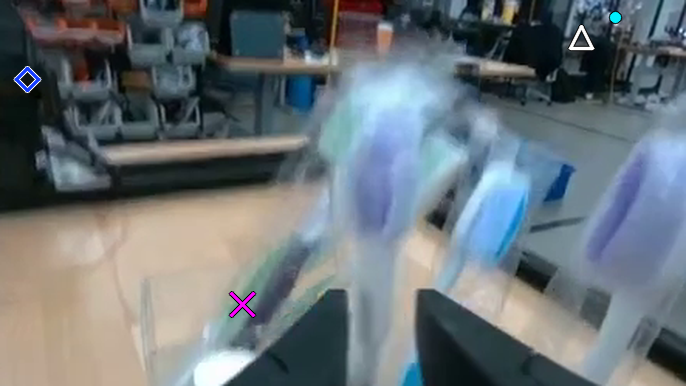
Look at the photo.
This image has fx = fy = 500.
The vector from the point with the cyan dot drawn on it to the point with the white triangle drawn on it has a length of 0.36 meters.
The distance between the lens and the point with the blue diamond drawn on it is 0.42 meters.
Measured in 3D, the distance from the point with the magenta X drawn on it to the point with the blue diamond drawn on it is 0.34 meters.
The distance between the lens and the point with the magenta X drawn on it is 0.21 meters.
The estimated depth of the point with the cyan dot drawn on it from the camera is 5.23 meters.
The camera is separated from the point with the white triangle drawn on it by 5.33 meters.
